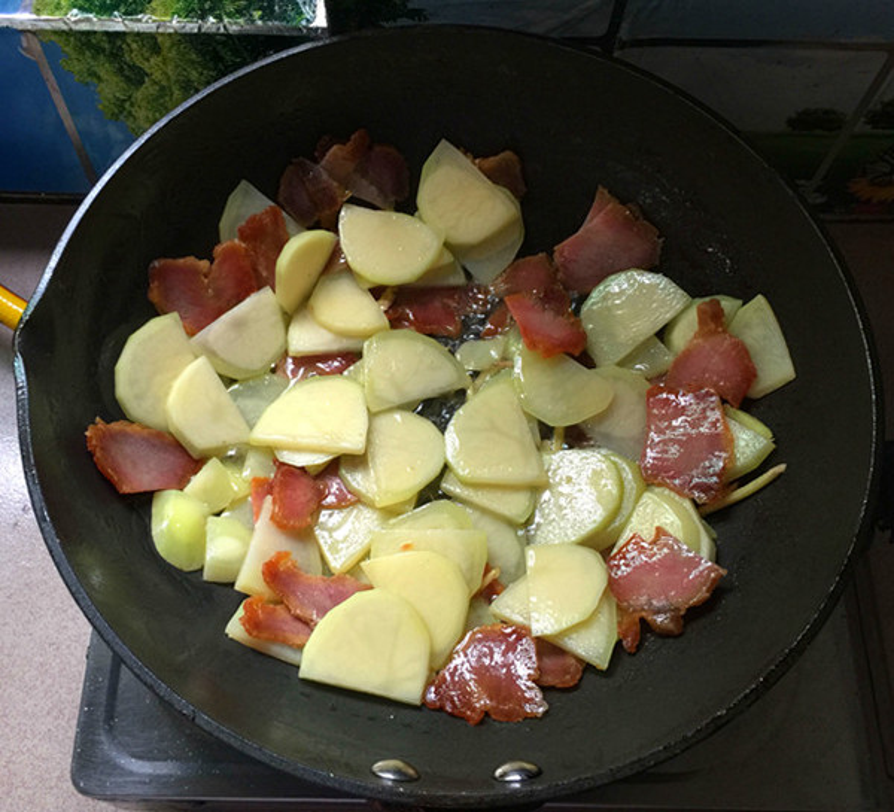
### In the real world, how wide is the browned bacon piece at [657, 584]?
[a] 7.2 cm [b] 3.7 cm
[b] 3.7 cm

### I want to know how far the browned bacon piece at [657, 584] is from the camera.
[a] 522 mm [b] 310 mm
[a] 522 mm

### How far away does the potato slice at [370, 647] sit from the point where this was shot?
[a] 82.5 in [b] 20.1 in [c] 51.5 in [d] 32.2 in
[b] 20.1 in

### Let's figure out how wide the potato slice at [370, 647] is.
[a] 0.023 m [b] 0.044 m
[b] 0.044 m

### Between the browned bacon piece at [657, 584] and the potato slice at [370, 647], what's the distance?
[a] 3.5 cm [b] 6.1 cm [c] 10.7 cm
[c] 10.7 cm

